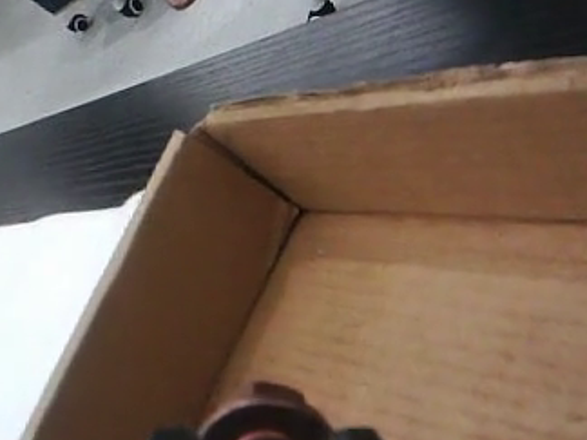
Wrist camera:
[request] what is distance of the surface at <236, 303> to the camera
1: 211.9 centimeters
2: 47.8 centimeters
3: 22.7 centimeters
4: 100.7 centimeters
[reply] 3
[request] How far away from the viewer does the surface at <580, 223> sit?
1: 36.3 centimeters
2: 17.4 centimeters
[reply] 2
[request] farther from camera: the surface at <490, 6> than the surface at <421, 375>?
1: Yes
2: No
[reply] 1
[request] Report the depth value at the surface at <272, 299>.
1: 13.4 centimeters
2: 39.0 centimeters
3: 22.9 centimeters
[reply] 3
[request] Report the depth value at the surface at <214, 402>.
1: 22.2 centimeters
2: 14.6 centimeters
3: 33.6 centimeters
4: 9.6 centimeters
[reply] 1
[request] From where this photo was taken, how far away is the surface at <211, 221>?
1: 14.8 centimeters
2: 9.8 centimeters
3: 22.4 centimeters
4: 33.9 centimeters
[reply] 3
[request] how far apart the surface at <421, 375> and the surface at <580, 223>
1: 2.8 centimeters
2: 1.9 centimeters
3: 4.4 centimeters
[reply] 3
